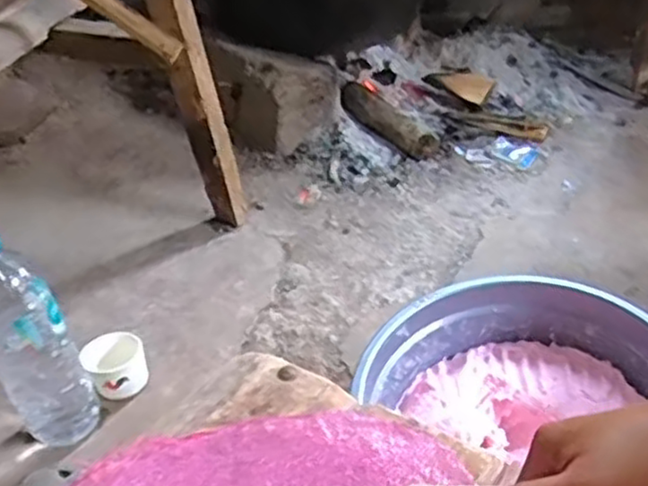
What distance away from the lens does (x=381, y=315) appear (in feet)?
3.85

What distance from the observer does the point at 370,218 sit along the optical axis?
140.5cm

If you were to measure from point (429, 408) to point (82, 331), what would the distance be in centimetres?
60.5

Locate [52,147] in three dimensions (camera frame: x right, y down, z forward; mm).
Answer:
(-557, -200, 1665)

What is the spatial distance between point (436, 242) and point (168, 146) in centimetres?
64.6

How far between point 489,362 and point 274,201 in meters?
0.66

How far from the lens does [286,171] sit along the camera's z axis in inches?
60.77

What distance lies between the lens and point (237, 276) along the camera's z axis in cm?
127.1

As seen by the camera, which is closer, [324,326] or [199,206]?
[324,326]

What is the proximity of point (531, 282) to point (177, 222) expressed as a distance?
2.411 ft

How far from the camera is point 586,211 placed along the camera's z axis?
4.453 feet

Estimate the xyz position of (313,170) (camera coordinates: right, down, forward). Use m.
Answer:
(-0.015, -0.152, 1.543)

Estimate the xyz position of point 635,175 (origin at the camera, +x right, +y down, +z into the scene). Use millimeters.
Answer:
(684, -153, 1464)

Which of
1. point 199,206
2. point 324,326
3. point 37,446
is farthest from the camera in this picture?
point 199,206

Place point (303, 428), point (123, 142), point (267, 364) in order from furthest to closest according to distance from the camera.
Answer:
point (123, 142)
point (267, 364)
point (303, 428)

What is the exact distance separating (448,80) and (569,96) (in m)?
0.31

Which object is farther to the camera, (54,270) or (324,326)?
(54,270)

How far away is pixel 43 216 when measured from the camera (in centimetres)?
143.7

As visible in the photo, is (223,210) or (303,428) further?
(223,210)

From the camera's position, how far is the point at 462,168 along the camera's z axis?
1.53 m

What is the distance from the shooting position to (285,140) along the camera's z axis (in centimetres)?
158.5

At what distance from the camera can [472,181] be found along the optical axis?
4.876 feet

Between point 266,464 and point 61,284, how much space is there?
2.808ft
